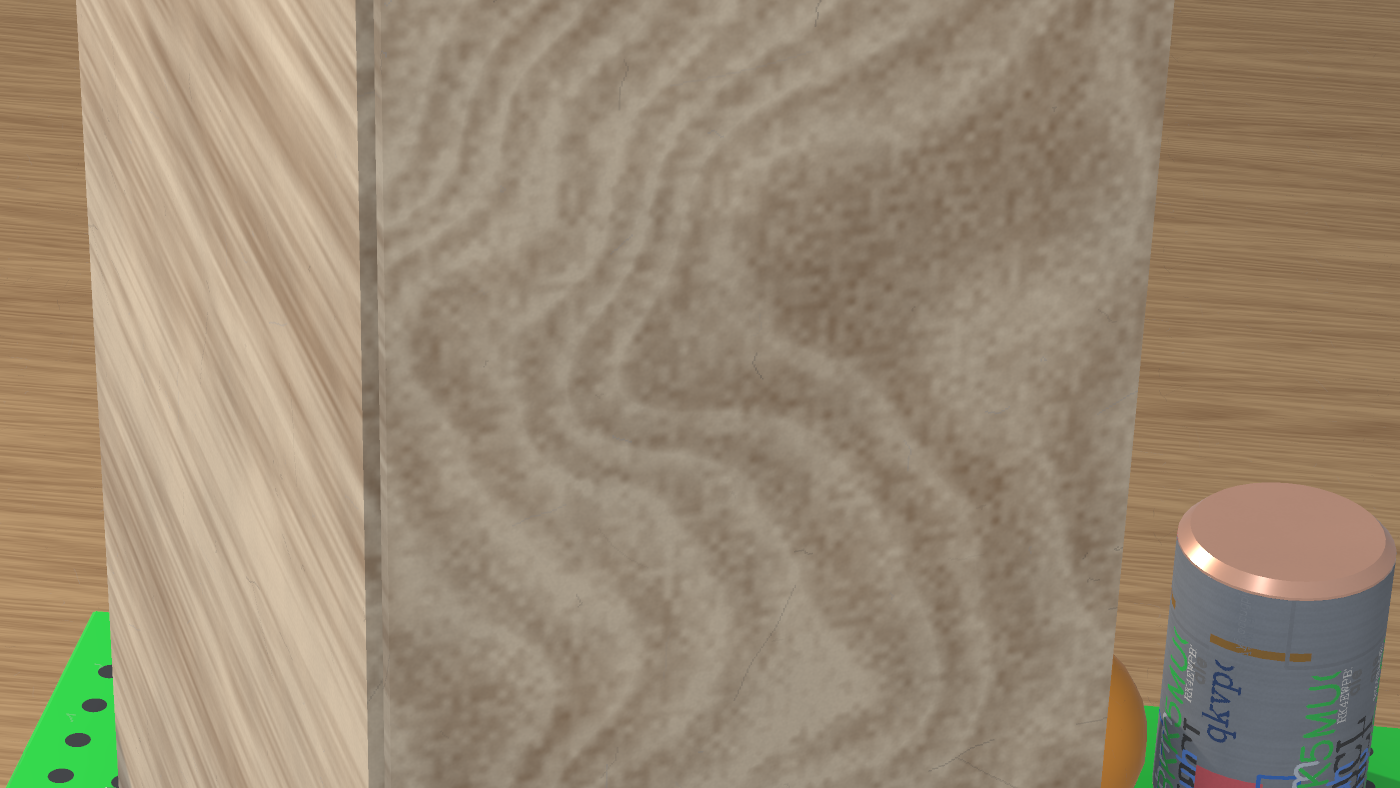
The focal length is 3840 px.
Quick one: the spot at pixel (1355, 487) nearer the lens than the can at (1273, 641)? no
Quick one: the spot at pixel (1320, 498) nearer the lens than the spot at pixel (163, 527)? no
What depth does the camera see the spot at pixel (1339, 547) at, in meters? Just the number. 1.30
Work out how far the spot at pixel (1242, 581) is from the camera's viewpoint. Give it in meters. Just the number. 1.28
The spot at pixel (1359, 639) is how far from the camera, in meters? Just the number. 1.29
For the log: distance between the can at (1273, 641) and the spot at pixel (1242, 581), in meters? Just the number. 0.02
